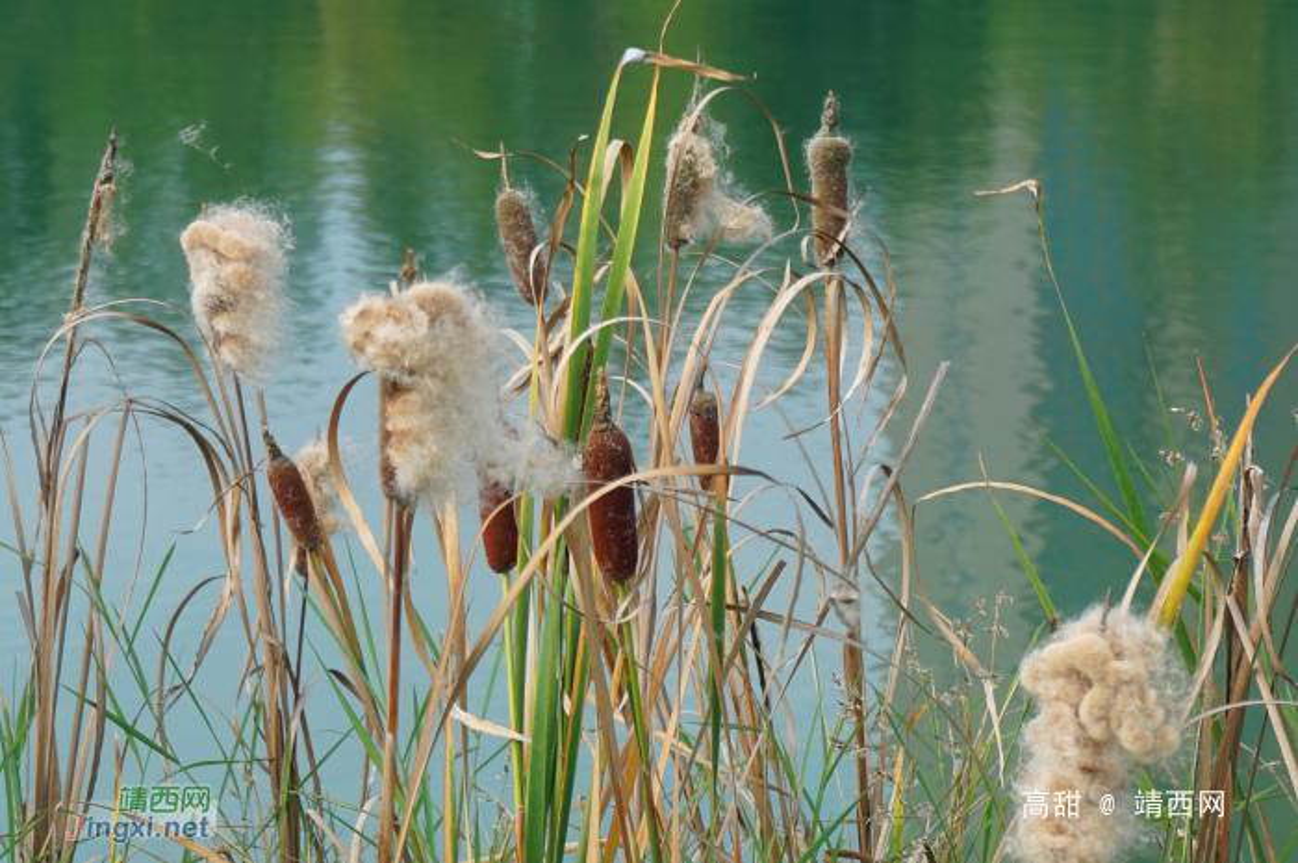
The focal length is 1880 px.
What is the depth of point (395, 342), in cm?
105.9
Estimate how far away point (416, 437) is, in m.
1.085
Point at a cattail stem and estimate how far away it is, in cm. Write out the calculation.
Location: (842, 546)
Endpoints: (831, 95), (865, 852)
Apparent span = √((865 − 831)² + (852 − 95)²) = 758 px
True span ≈ 59.8 cm
Distance = focal length × true span ÷ apparent span = 1880 × 59.8 ÷ 758 = 148.3 cm
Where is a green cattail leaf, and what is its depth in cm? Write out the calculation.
Location: (620, 260)
Endpoints: (579, 438), (657, 71)
Apparent span = √((657 − 579)² + (438 − 71)²) = 375 px
True span ≈ 23.1 cm
Distance = focal length × true span ÷ apparent span = 1880 × 23.1 ÷ 375 = 115.8 cm
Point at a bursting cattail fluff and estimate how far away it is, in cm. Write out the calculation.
Location: (442, 394)
Endpoints: (388, 294), (509, 487)
Apparent span = √((509 − 388)² + (487 − 294)²) = 228 px
True span ≈ 13.1 cm
Distance = focal length × true span ÷ apparent span = 1880 × 13.1 ÷ 228 = 108.0 cm
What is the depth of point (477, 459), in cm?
111.9
